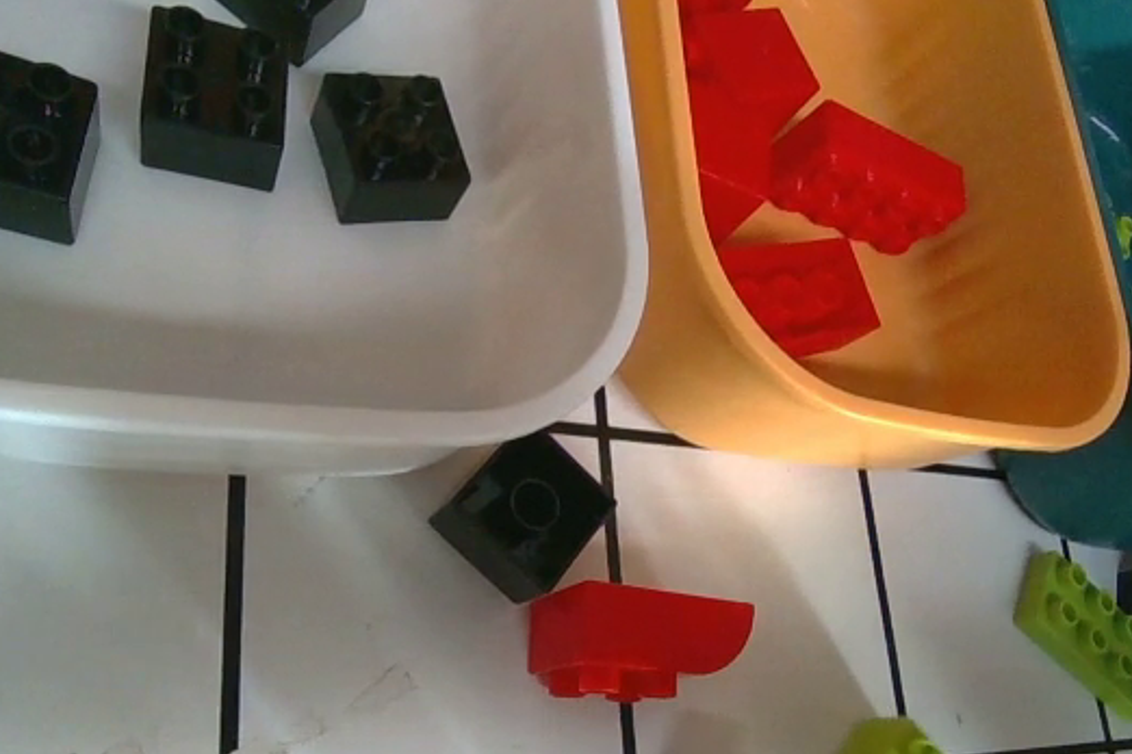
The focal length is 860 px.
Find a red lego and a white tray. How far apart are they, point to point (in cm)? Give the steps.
Red lego: pixel (603, 640), depth ~ 19.4 cm
White tray: pixel (213, 330), depth ~ 20.4 cm
Gap in the image plane ~ 11.7 cm
Depth gap = 20.4 - 19.4 = 1.0 cm
Straight-line distance = sqrt(gap in the image plane**2 + depth gap**2) = sqrt(11.7**2 + 1.0**2) = 11.7 cm
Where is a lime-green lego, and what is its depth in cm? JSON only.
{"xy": [1072, 618], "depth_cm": 29.6}
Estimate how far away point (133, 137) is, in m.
0.207
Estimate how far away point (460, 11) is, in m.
0.257
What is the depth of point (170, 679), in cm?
18.3
